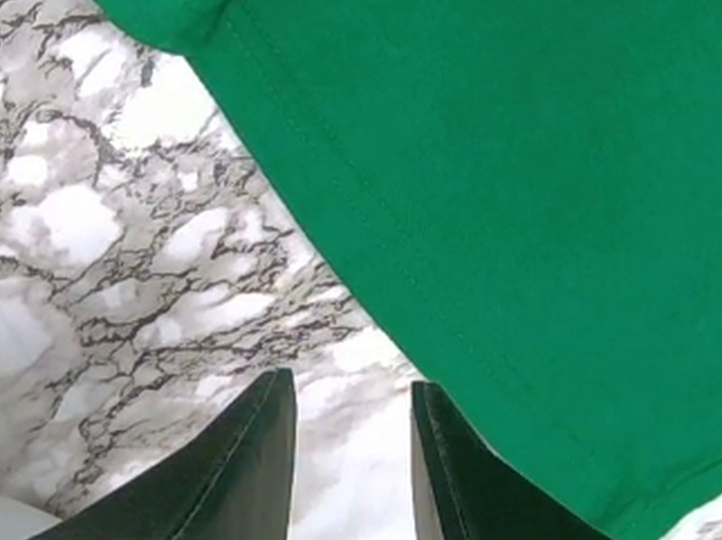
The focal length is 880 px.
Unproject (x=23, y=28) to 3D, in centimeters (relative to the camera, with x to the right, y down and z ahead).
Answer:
(-8.2, -5.9, 21.7)

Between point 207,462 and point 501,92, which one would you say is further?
point 501,92

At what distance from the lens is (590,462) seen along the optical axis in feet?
0.83

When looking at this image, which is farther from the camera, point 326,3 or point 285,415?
point 326,3

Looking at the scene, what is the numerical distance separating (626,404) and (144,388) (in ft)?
0.45

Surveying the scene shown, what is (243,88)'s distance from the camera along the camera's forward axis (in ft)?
0.70

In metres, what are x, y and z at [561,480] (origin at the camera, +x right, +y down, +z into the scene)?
(0.059, 0.062, 0.255)

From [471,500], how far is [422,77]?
0.14 m

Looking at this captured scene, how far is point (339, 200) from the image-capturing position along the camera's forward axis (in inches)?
8.92

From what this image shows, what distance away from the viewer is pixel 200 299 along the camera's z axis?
0.795ft

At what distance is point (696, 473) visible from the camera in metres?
0.25

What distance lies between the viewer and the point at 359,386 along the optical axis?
0.25 metres

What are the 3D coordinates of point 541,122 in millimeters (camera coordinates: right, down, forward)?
(44, -36, 216)

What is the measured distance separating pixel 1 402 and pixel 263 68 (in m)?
0.13

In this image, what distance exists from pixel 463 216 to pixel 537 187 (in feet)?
0.07

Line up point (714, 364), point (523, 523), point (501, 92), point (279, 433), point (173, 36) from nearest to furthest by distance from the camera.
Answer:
point (523, 523)
point (279, 433)
point (173, 36)
point (501, 92)
point (714, 364)

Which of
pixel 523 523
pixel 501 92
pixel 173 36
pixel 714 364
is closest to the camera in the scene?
pixel 523 523

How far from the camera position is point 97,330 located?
0.813 ft

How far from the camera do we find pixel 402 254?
23.1 centimetres

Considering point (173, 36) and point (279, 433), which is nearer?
point (279, 433)

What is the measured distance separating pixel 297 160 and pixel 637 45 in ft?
0.28

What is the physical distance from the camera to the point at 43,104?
0.22 m

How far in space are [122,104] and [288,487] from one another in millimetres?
120
